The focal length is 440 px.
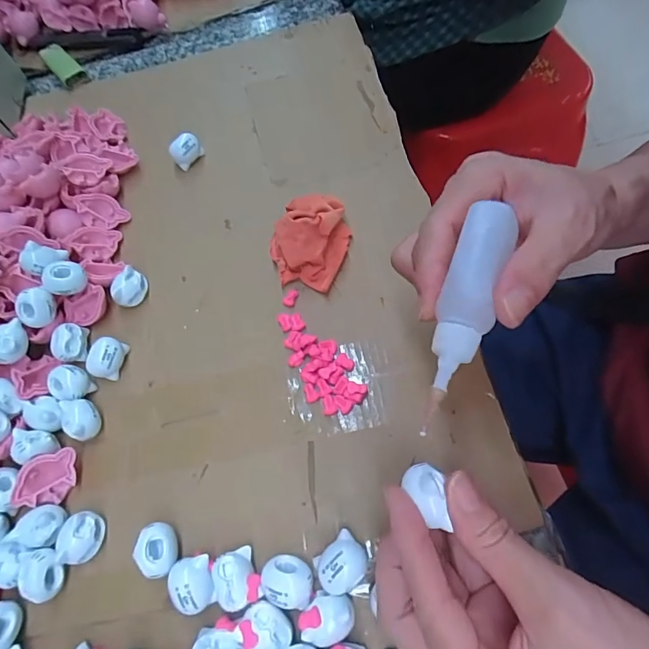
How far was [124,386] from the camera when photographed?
0.290 m

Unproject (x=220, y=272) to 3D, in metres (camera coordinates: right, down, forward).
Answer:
(-0.076, -0.037, 0.320)

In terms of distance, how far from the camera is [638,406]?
1.077ft

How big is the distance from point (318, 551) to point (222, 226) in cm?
23.2

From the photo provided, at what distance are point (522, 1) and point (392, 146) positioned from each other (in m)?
0.352

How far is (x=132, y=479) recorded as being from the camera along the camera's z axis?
26.1cm

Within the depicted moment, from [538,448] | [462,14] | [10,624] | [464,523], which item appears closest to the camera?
[464,523]

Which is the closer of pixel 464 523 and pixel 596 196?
pixel 464 523

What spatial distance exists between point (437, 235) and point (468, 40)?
49.2 cm

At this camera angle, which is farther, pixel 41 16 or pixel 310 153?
pixel 41 16

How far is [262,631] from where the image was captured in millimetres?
208

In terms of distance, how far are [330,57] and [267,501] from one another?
14.50 inches

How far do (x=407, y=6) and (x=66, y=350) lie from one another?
0.530m

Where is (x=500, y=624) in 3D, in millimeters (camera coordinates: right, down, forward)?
(72, 123, 181)

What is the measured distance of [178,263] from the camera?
327 millimetres

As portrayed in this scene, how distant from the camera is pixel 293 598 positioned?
0.690 feet

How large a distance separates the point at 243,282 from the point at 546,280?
0.663 ft

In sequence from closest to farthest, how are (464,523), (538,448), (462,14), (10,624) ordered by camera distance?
(464,523) → (10,624) → (538,448) → (462,14)

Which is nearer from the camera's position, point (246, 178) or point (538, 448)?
point (246, 178)

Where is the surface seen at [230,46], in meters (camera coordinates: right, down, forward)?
(-0.091, -0.269, 0.428)

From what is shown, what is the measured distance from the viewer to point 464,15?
520 millimetres

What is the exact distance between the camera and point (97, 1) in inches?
17.69

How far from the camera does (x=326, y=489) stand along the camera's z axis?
0.247 metres
